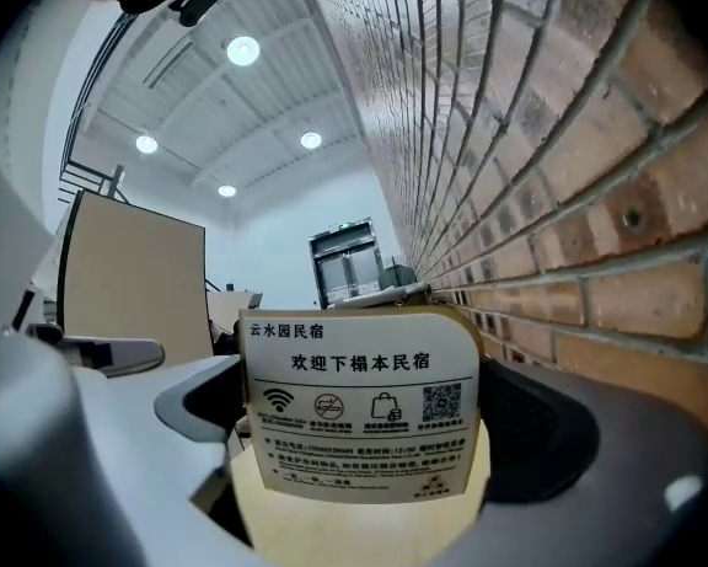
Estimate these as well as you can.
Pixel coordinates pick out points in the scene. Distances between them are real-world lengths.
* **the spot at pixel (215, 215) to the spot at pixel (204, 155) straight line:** 192 cm
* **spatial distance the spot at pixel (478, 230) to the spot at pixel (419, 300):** 39 cm
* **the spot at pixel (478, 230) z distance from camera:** 32 cm
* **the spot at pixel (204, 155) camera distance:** 360 cm
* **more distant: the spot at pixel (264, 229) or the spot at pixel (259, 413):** the spot at pixel (264, 229)
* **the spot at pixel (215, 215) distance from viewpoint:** 498 cm
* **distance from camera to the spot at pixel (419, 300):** 67 cm
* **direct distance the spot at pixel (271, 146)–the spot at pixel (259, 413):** 609 cm
